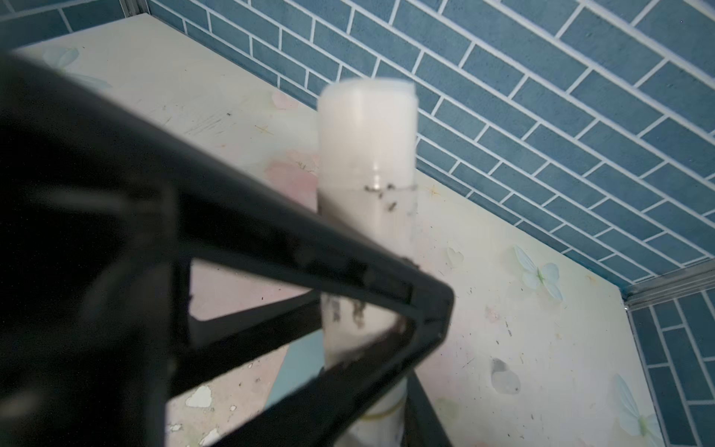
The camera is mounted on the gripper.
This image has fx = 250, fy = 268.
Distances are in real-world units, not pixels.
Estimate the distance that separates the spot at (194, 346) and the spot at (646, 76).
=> around 54.0 centimeters
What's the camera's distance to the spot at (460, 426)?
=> around 30.3 centimeters
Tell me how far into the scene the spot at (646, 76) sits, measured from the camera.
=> around 33.1 centimeters
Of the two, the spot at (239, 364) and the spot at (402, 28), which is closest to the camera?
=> the spot at (239, 364)
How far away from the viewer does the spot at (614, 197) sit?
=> around 44.6 centimeters
